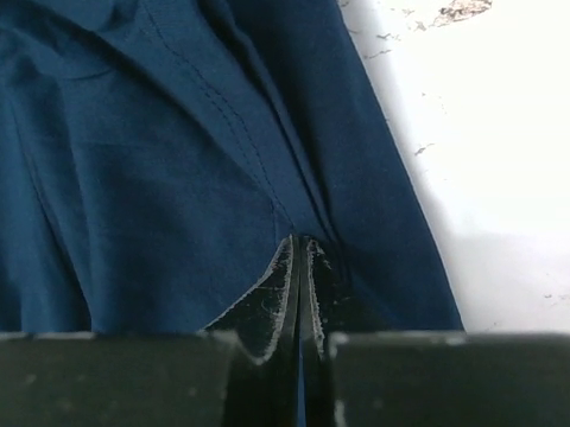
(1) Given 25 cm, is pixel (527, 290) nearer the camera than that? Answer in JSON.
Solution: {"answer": true}
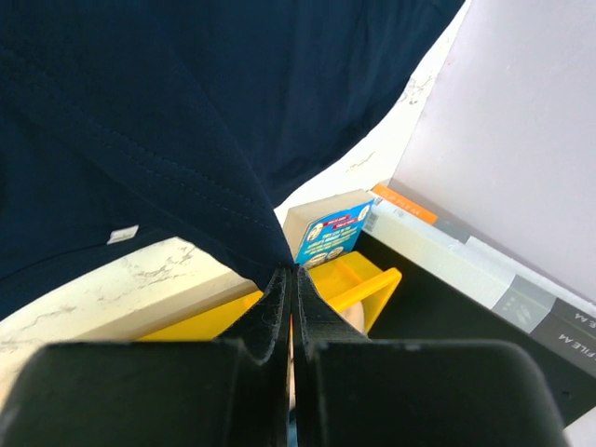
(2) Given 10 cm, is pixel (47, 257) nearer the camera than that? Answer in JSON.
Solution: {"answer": false}
